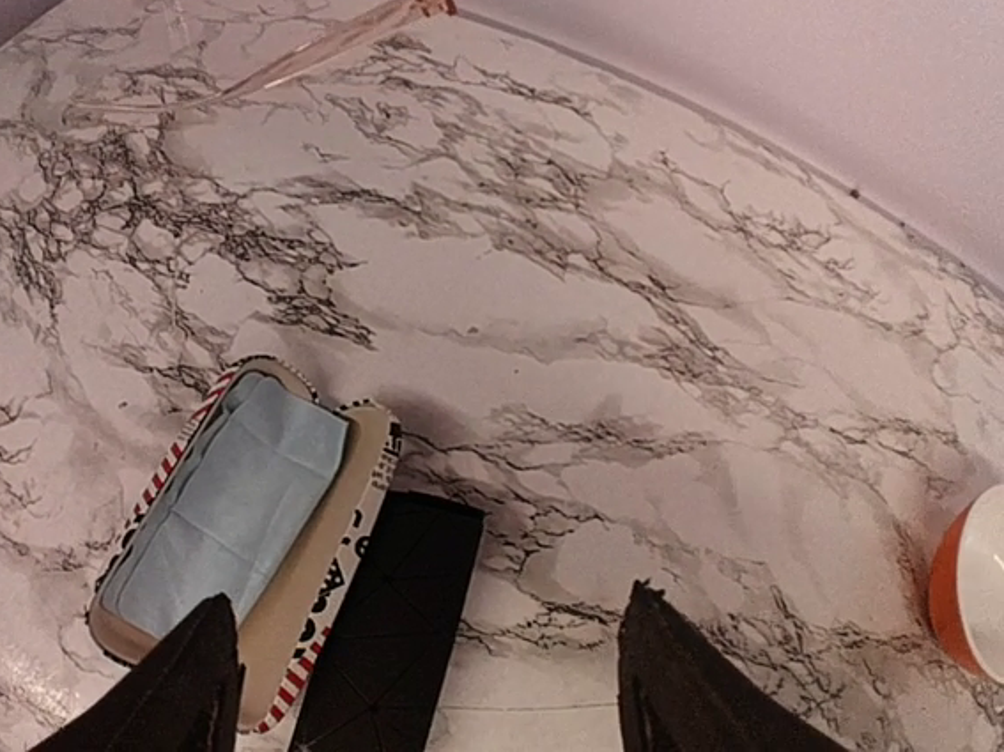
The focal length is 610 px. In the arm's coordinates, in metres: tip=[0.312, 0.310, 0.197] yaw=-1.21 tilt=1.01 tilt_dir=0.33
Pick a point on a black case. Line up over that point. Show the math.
Black case: pixel (392, 609)
Going straight down, the gripper lands at: (415, 651)
Offset right in the image: about -0.009 m
Offset up in the image: about 0.018 m
Image right, in the arm's axes = (cos(yaw), sin(yaw)) = (cos(-1.21), sin(-1.21)) = (0.353, -0.936)
Image up, in the arm's axes = (-sin(yaw), cos(yaw)) = (0.936, 0.353)
Move = offset right * image right + offset up * image up = -0.009 * (0.353, -0.936) + 0.018 * (0.936, 0.353) = (0.014, 0.015) m
New position = tip + move = (0.312, 0.310) + (0.014, 0.015) = (0.326, 0.325) m
Length of the move = sqrt(0.014^2 + 0.015^2) = 0.021 m
Lined up already (within 0.02 m)? 0.021 >= 0.02, so no
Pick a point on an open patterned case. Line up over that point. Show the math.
Open patterned case: pixel (372, 455)
Going straight down, the gripper lands at: (415, 651)
Offset right in the image: about -0.018 m
Offset up in the image: about 0.083 m
Image right, in the arm's axes = (cos(yaw), sin(yaw)) = (cos(-1.21), sin(-1.21)) = (0.353, -0.936)
Image up, in the arm's axes = (-sin(yaw), cos(yaw)) = (0.936, 0.353)
Move = offset right * image right + offset up * image up = -0.018 * (0.353, -0.936) + 0.083 * (0.936, 0.353) = (0.071, 0.046) m
New position = tip + move = (0.312, 0.310) + (0.071, 0.046) = (0.383, 0.356) m
Length of the move = sqrt(0.071^2 + 0.046^2) = 0.085 m
Lined up already (within 0.02 m)? 0.085 >= 0.02, so no
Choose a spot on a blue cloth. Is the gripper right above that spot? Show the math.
Blue cloth: pixel (234, 514)
Going straight down, the gripper lands at: (415, 651)
Offset right in the image: about -0.084 m
Offset up in the image: about 0.061 m
Image right, in the arm's axes = (cos(yaw), sin(yaw)) = (cos(-1.21), sin(-1.21)) = (0.353, -0.936)
Image up, in the arm's axes = (-sin(yaw), cos(yaw)) = (0.936, 0.353)
Move = offset right * image right + offset up * image up = -0.084 * (0.353, -0.936) + 0.061 * (0.936, 0.353) = (0.027, 0.100) m
New position = tip + move = (0.312, 0.310) + (0.027, 0.100) = (0.339, 0.410) m
Length of the move = sqrt(0.027^2 + 0.100^2) = 0.104 m
Lined up (within 0.02 m)? 0.104 >= 0.02, so no
